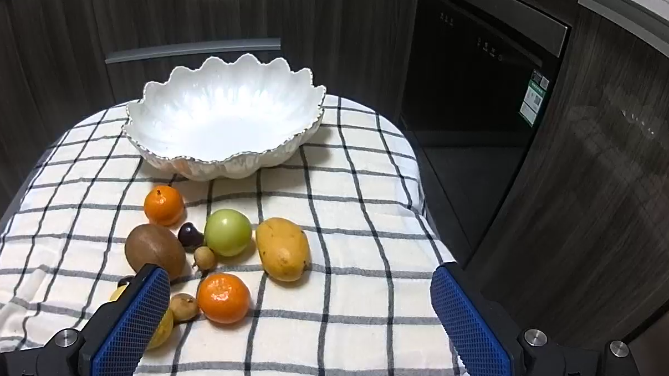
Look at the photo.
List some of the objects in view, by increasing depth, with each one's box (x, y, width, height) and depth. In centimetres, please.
orange tangerine: [197, 273, 53, 52]; 26.9 cm
small brown longan: [170, 293, 29, 30]; 27.2 cm
brown kiwi: [124, 224, 62, 56]; 29.3 cm
yellow mango: [256, 218, 54, 64]; 31.0 cm
small brown longan: [194, 246, 23, 26]; 32.1 cm
green apple: [204, 209, 48, 48]; 32.1 cm
dark purple grape: [177, 222, 27, 28]; 33.7 cm
orange tangerine: [144, 186, 41, 40]; 35.6 cm
white scalloped bowl: [123, 54, 203, 127]; 54.3 cm

